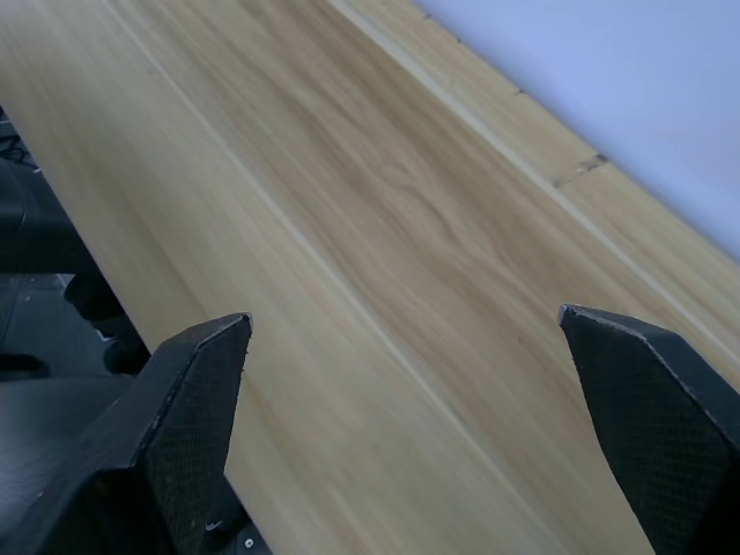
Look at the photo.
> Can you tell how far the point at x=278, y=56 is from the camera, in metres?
Approx. 0.310 metres.
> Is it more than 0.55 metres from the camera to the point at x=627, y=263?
No.
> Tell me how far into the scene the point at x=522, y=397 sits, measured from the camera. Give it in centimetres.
Approx. 21.8 centimetres.
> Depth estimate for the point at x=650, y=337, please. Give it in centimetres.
Approx. 7.6 centimetres.
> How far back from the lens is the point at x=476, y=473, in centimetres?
Approx. 20.4 centimetres.
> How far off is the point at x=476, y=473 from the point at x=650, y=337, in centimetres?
Approx. 15.0 centimetres.
